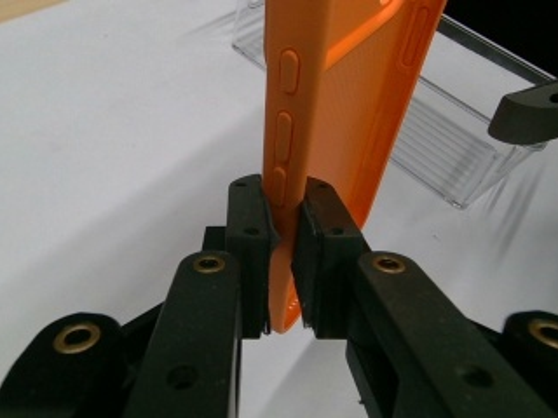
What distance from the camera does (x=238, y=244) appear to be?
75 mm

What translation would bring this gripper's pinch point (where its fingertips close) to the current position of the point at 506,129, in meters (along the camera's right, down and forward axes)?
(0.067, -0.027, 0.009)

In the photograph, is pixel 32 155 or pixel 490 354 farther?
pixel 32 155

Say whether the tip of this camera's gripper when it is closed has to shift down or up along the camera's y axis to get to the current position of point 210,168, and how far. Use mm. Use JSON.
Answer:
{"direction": "up", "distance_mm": 32}

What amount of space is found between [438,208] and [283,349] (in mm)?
169

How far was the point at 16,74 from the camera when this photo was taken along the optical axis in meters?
0.277

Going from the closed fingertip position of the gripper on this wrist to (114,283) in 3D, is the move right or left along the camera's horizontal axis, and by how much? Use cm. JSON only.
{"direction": "left", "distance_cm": 9.7}

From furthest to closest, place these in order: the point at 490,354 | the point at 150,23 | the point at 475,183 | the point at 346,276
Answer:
the point at 150,23 > the point at 475,183 > the point at 346,276 > the point at 490,354

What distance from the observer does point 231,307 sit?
0.060 metres

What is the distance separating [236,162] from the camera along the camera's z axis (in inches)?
11.01

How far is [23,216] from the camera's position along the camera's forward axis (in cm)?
21.8

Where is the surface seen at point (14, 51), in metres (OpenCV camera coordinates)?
(-0.212, -0.127, 0.289)

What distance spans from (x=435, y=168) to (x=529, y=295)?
11.6 centimetres

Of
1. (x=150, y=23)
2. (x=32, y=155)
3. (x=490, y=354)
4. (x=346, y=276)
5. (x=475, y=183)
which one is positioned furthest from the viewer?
(x=150, y=23)

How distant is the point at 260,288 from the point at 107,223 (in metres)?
0.182

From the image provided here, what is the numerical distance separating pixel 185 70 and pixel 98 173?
0.422 feet

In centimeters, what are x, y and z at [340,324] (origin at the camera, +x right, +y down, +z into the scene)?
(1.3, 2.5, 8.1)

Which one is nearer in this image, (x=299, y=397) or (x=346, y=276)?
(x=346, y=276)

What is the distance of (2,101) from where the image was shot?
0.851 ft

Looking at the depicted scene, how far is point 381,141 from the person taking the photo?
158 millimetres

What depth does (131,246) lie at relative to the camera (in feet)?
0.737

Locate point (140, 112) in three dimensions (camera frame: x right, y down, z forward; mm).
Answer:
(-107, -74, 284)

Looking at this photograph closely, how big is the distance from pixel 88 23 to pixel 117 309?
0.877 feet

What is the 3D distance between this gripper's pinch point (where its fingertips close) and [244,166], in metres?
0.173

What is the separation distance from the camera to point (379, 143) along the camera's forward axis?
160mm

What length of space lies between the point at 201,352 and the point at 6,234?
217 millimetres

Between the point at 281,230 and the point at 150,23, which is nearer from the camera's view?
the point at 281,230
